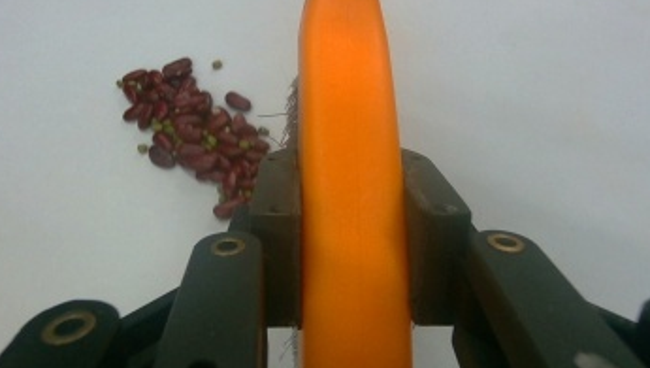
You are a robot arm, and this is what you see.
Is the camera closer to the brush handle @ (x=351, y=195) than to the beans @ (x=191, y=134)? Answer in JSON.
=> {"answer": true}
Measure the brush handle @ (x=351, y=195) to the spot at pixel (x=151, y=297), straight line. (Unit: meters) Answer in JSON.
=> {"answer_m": 0.143}
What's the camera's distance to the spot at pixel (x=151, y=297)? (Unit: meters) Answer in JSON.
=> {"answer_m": 0.180}
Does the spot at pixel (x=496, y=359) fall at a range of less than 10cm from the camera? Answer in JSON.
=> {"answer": true}
